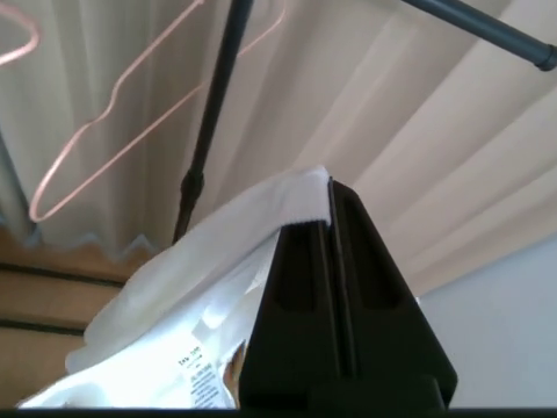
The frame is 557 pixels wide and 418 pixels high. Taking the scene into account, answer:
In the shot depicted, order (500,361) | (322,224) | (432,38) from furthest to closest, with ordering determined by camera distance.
1. (500,361)
2. (432,38)
3. (322,224)

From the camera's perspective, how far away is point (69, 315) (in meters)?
1.176

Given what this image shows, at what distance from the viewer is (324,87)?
0.655m

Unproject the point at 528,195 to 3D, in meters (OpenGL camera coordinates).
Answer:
(0.605, 0.032, -0.876)

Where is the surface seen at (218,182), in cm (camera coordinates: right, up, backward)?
(-16.0, 7.0, -102.8)

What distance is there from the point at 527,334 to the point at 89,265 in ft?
4.472

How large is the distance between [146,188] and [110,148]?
0.234 m

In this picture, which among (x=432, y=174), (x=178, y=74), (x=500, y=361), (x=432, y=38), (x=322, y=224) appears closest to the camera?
(x=322, y=224)

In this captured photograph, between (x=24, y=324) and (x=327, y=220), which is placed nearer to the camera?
(x=327, y=220)

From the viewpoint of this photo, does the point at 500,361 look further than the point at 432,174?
Yes

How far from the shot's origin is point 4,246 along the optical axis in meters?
1.215

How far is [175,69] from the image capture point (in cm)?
67.4

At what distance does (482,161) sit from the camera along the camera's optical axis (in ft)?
2.560

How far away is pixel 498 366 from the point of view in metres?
1.095

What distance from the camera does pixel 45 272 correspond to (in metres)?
1.214

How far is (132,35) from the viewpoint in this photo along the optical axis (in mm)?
627

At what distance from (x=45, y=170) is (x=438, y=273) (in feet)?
4.050

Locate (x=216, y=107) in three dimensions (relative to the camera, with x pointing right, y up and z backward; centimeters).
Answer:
(-7.3, 12.1, -45.1)

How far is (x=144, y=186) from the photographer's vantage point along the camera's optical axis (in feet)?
3.447

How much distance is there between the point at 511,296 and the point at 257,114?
0.937 meters

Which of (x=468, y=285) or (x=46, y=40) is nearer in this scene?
(x=46, y=40)

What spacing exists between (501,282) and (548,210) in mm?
313

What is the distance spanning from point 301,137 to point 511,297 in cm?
84.9
